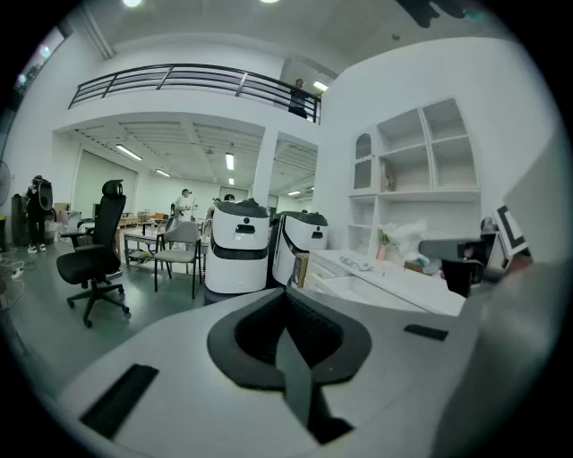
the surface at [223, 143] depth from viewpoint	9 ft
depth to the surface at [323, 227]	5 ft
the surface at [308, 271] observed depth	3 ft
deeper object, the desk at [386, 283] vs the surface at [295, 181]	The surface at [295, 181]
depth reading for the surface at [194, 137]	7 ft
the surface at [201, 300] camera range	4 ft
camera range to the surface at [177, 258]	4 ft
